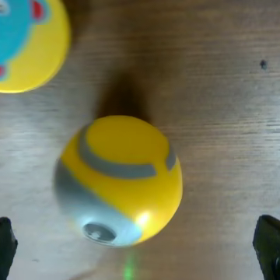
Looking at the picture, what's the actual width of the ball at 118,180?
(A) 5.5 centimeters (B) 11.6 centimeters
A
